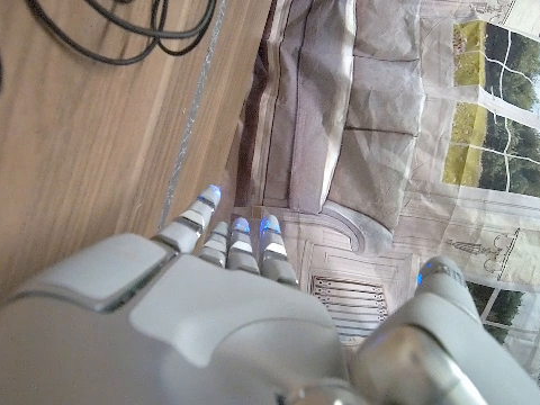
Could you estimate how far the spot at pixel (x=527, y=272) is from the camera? Approx. 51.0 centimetres
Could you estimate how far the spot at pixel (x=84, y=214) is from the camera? Approx. 15.9 centimetres
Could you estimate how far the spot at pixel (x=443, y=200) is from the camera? Approx. 50.6 centimetres
